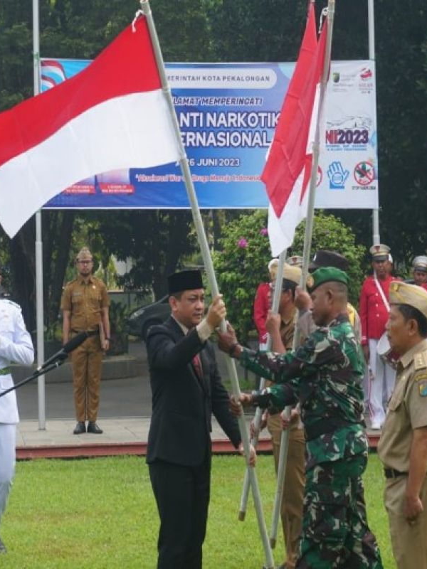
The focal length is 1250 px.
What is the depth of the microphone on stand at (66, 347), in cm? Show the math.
Endpoints: (50, 368), (89, 331)
Physical span ≈ 31.5 cm
Span in pixels = √((89 − 50)² + (368 − 331)²) = 54 px
Distance = focal length × physical span / span in pixels = 1250 × 31.5 / 54 = 729.2 cm
